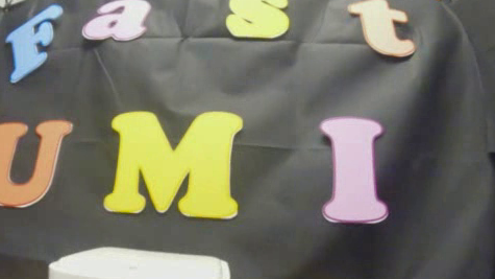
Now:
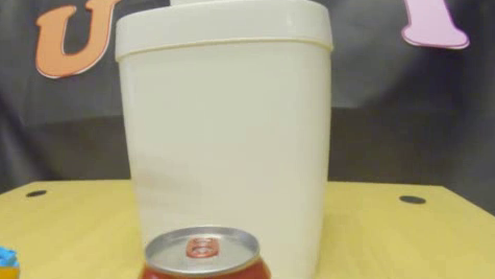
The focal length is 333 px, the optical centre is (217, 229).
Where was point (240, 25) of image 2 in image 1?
out of view
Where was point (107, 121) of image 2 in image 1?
[41, 263]
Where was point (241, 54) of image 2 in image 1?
out of view
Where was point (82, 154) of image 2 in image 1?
out of view
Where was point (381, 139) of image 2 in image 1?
out of view
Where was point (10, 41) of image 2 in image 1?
out of view
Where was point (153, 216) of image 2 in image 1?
out of view
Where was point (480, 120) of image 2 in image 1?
out of view
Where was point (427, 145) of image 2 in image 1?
out of view
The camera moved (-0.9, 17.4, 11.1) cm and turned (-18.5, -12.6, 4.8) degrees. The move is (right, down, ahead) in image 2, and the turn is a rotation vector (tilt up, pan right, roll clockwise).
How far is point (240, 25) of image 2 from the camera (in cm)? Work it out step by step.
Same point in image 1: out of view, so can't triangulate
Estimated depth: about 22.5 cm
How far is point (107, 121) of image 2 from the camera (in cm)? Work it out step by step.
Same point in image 1: (41, 263)
Lens distortion: too large to triangulate
Estimated depth: about 80.0 cm
